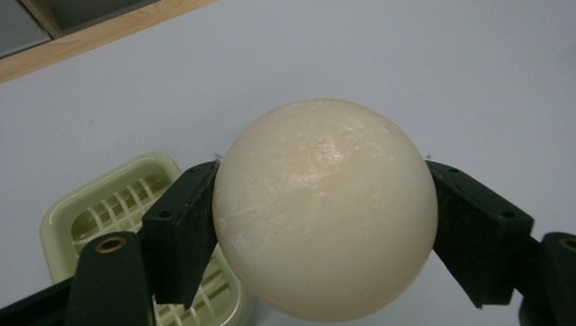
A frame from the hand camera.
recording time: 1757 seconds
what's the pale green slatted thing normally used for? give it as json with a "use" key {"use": "holding soap and letting water drain off"}
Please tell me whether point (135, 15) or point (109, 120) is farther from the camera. point (135, 15)
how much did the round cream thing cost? i can't tell its price from a photo.
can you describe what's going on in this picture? a smooth, round cream-coloured object sits between the dark jaws of a gripper, over a plain pale surface. a light green slatted dish is partly hidden behind it on the left. a strip of light wood runs across the top left corner.
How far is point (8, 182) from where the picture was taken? 22.1cm
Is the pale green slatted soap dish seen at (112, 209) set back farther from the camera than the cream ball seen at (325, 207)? yep
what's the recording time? 1757 seconds
